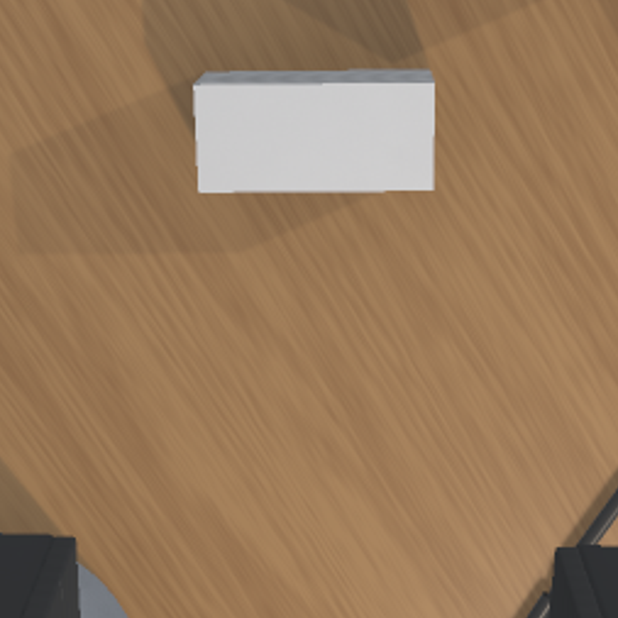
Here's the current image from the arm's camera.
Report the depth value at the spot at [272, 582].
roughly 35 centimeters
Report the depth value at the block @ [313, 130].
roughly 29 centimeters
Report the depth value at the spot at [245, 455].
roughly 34 centimeters
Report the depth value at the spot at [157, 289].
roughly 33 centimeters
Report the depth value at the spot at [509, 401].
roughly 33 centimeters
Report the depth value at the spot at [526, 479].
roughly 34 centimeters
